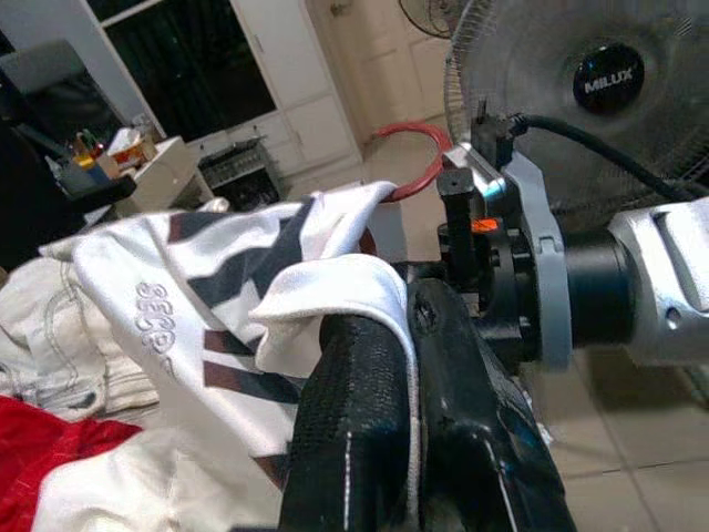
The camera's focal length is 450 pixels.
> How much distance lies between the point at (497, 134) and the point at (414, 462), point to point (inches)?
6.1 inches
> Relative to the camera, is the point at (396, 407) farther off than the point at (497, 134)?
no
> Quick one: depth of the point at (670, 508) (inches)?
33.2 inches
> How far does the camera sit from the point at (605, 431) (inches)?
38.1 inches
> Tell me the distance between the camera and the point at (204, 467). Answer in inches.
12.9 inches
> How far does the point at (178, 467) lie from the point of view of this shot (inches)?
13.6 inches
